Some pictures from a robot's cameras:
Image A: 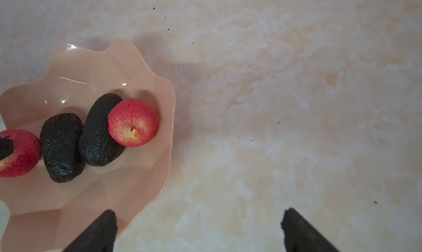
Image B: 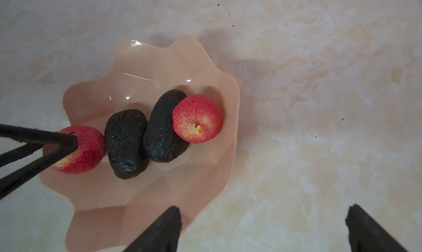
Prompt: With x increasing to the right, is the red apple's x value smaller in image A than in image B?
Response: Yes.

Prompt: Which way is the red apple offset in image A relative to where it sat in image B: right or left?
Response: Left.

